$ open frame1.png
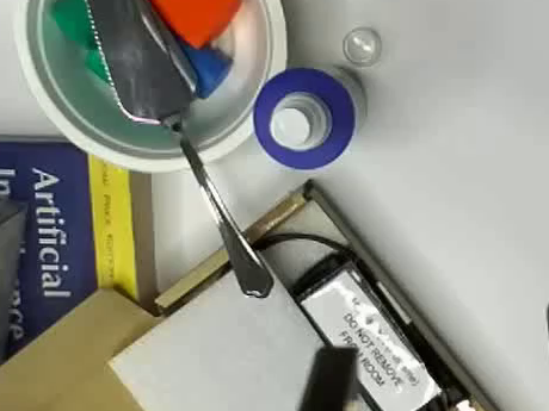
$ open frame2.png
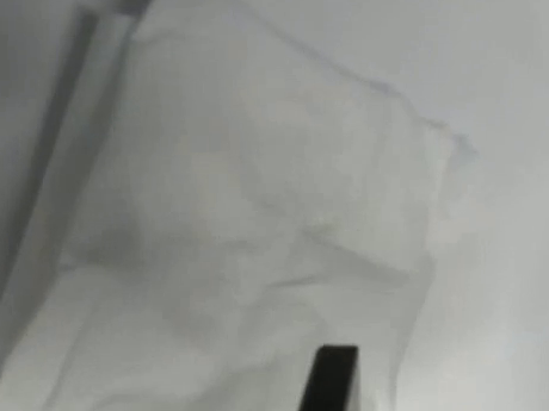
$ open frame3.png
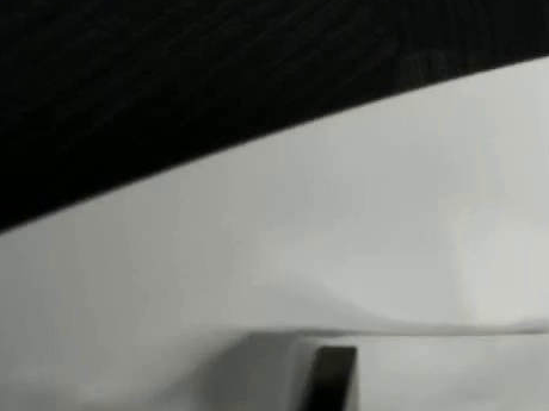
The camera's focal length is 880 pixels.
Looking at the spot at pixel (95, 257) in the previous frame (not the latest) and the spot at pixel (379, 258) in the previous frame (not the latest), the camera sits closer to the spot at pixel (95, 257) in the previous frame (not the latest).
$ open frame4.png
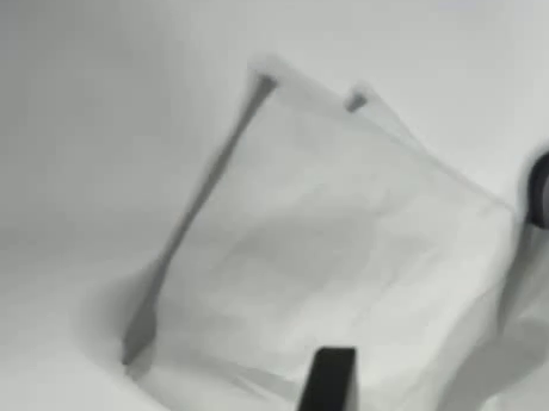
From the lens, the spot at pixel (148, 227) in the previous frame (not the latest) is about 169 millimetres away.
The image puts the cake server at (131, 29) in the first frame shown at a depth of 548 millimetres.
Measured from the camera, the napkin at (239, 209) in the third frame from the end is 228 millimetres away.
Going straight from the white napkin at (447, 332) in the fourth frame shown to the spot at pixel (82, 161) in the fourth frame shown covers 124 millimetres.
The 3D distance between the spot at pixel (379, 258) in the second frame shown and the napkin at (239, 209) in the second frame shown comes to 44 millimetres.
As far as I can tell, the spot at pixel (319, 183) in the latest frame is 246 millimetres from the camera.
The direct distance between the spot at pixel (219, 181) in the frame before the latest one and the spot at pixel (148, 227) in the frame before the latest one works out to 17 millimetres.
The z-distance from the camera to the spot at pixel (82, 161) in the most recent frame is 223 millimetres.
